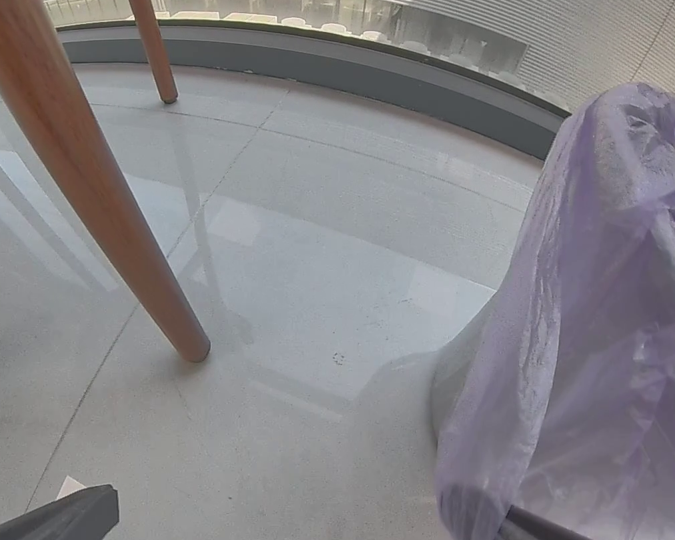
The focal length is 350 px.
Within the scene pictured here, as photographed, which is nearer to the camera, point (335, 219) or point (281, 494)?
point (281, 494)

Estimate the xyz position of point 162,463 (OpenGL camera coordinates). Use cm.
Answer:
(-13.0, -14.6, -21.5)

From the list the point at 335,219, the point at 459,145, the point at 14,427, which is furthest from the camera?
the point at 459,145

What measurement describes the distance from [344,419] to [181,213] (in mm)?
269

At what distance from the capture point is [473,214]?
0.41 meters

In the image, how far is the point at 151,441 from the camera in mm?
222

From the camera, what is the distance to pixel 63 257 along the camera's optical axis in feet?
0.98

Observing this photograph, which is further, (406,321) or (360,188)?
(360,188)

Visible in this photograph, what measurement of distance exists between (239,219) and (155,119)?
241 millimetres

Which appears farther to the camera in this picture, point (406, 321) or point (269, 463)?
point (406, 321)

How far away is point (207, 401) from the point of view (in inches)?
9.76

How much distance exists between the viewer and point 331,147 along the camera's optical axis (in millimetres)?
438

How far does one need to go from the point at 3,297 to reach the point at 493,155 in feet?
2.12

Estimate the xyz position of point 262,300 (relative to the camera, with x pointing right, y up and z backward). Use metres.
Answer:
(-0.067, -0.027, -0.307)

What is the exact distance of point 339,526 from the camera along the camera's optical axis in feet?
0.70

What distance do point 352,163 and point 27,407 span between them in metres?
0.44

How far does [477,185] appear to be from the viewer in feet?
1.46

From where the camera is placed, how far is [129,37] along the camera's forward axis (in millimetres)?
507

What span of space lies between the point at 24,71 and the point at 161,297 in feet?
0.44

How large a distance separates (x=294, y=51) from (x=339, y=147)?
19.2 centimetres

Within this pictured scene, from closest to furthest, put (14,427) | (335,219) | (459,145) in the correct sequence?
(14,427) < (335,219) < (459,145)

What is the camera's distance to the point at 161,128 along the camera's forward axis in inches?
16.90

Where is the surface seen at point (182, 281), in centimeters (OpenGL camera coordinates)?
(-14.5, -0.8, -30.5)
